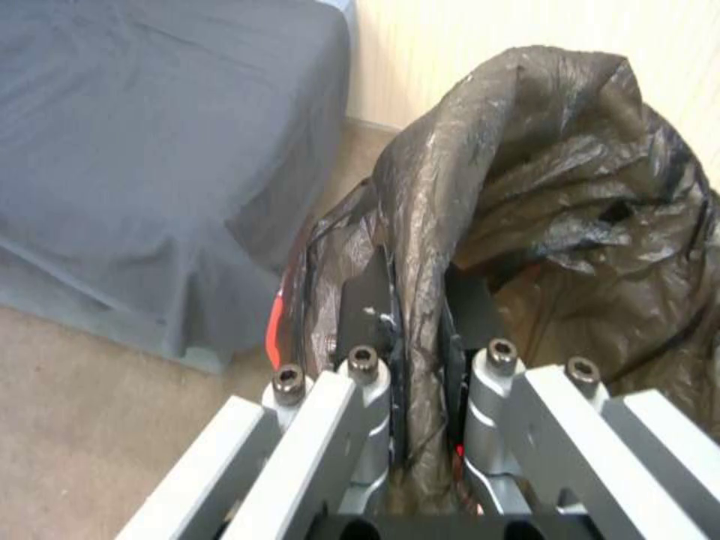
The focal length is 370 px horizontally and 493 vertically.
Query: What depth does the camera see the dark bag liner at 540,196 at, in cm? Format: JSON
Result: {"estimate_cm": 18.8}
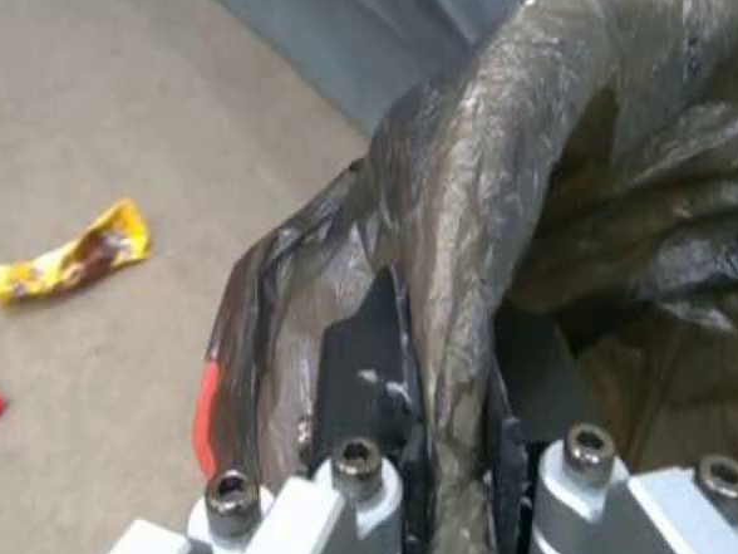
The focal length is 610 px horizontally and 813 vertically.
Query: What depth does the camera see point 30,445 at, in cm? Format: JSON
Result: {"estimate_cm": 63.1}
